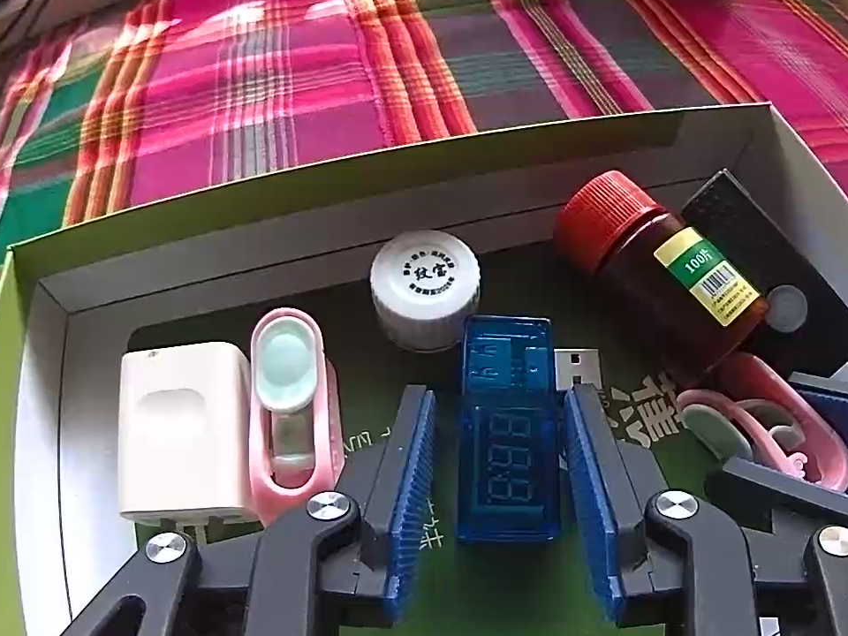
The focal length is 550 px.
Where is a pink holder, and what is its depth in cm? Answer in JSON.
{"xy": [294, 412], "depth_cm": 10.6}
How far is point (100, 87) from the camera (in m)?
0.20
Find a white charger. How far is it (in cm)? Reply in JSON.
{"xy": [184, 439], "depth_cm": 10.0}
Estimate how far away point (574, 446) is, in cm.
10.1
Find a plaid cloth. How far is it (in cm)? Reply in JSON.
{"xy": [321, 59], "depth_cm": 21.4}
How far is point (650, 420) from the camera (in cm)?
13.3
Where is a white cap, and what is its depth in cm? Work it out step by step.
Position in the image: (424, 286)
Edge pixels: (425, 230), (425, 352)
Span in the image = 352 - 230 = 122 px
Physical span: about 3.1 cm
Depth = focal length * physical span / span in the image = 550 * 3.1 / 122 = 14.0 cm
